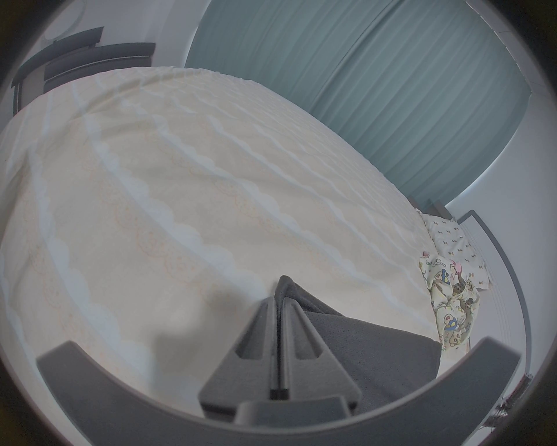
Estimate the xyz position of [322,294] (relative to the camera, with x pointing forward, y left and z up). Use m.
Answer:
(0.118, -0.038, -0.061)

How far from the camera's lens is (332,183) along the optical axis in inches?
10.64

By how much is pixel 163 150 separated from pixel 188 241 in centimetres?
10.8

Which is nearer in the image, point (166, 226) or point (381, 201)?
point (166, 226)

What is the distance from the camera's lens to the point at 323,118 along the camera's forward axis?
3.725 ft

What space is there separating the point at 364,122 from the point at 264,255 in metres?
1.463

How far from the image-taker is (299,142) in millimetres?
324

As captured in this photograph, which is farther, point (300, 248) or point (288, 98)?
point (288, 98)

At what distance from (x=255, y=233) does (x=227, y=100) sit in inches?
14.76

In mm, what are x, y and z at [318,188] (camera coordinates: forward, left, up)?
(225, -62, 54)

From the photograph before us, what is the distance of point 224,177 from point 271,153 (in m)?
0.110

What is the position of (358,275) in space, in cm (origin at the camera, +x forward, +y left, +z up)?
(15.5, -9.2, -5.9)

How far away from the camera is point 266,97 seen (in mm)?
566

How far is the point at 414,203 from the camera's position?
1.156 m

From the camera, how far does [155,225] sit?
8.6cm

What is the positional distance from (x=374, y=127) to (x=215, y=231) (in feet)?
4.900

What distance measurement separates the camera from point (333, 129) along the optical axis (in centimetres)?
116.5

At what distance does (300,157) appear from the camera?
10.55 inches

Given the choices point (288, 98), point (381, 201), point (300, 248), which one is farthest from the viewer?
point (288, 98)

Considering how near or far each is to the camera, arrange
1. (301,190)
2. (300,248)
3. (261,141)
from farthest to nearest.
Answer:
(261,141), (301,190), (300,248)

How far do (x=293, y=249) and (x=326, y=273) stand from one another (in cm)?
4.0

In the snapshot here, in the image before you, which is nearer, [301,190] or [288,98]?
[301,190]

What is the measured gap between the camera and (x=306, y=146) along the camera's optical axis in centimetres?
33.0
